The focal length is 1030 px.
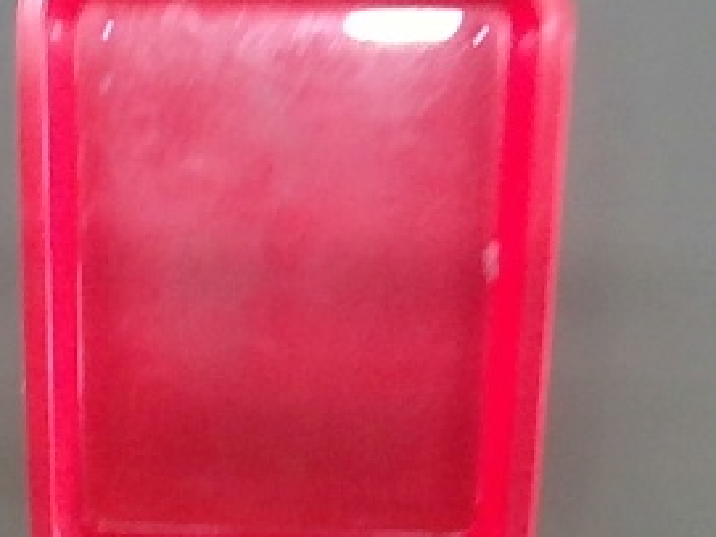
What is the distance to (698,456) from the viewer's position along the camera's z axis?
0.571 metres

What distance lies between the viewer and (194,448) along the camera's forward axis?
0.551 m

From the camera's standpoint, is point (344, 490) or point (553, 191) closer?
point (553, 191)

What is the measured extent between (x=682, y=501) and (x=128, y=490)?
304 mm

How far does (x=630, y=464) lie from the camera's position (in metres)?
0.569

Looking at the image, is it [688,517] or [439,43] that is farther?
[688,517]

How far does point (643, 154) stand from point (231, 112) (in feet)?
0.695

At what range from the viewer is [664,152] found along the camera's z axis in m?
0.542

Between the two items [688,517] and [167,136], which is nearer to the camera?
[167,136]

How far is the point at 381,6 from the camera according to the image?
517 mm

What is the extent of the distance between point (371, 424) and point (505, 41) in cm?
21.1

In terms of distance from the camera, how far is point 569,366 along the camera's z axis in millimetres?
557

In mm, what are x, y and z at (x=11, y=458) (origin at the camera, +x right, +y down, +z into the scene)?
(-191, 105, 546)

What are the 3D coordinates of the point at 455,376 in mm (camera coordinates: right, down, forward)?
(51, 58, 553)

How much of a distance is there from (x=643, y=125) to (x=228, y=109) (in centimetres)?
21.1

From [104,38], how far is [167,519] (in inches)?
10.27

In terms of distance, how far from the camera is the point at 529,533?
549mm

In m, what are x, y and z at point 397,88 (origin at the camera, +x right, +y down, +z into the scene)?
(0.019, -0.091, 0.525)

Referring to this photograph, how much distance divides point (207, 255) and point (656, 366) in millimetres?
246

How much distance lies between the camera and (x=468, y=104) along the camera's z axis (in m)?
0.529

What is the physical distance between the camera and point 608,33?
52.9 centimetres
